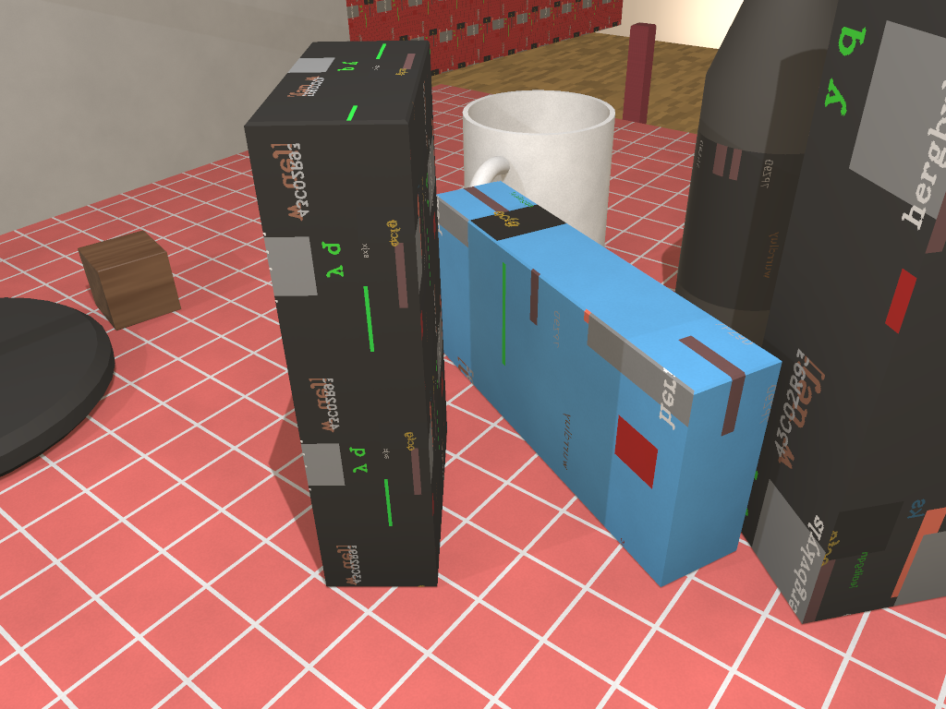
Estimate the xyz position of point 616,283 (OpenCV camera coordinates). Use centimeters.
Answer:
(5.3, -2.6, 29.2)

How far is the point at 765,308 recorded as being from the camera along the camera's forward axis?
1.203ft

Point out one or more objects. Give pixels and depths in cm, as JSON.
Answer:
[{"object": "cube", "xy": [130, 279], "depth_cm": 43.1}]

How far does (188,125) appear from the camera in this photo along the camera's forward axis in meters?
0.801

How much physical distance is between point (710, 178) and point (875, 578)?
177mm

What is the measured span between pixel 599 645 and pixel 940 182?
17.3cm

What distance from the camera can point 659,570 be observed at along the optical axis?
281mm

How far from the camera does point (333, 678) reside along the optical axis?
0.839ft

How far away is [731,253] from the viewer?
35.6 centimetres

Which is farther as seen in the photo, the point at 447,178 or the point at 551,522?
the point at 447,178

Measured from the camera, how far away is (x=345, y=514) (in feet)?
0.872

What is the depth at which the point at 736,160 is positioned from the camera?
334 millimetres

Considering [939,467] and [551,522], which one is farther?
[551,522]

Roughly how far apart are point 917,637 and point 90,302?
446 millimetres

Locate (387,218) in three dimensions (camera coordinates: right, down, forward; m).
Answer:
(-0.022, -0.036, 0.206)

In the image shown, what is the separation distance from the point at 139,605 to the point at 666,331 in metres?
0.209

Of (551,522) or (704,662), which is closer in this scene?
(704,662)

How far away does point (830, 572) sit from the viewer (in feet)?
0.841
